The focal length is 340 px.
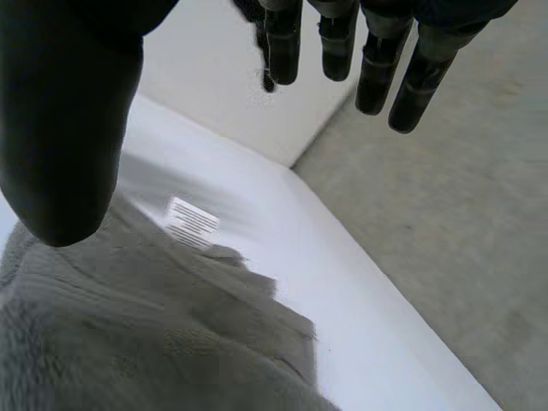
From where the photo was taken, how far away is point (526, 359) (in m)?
0.500

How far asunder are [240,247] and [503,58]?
625mm

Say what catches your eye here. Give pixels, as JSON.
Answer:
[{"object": "towel", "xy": [172, 351]}]

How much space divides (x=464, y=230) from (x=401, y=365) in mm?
306

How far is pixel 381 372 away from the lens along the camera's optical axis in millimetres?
375

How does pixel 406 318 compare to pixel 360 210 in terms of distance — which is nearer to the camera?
pixel 406 318

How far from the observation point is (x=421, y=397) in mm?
384

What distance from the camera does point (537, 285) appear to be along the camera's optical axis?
51.4cm

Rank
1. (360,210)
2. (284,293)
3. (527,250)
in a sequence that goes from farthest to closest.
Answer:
(360,210), (527,250), (284,293)

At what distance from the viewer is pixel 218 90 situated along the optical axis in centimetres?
70.0

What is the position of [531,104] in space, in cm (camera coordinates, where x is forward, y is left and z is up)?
(58.3, -45.4, 17.1)

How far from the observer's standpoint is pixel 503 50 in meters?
0.640

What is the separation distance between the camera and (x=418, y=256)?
0.648 m

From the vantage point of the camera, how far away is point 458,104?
67.3cm

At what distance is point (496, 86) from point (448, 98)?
85 mm

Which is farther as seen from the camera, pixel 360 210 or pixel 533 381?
pixel 360 210

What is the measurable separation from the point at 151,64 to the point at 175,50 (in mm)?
50

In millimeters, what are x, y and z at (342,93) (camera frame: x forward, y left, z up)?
(862, -184, 279)
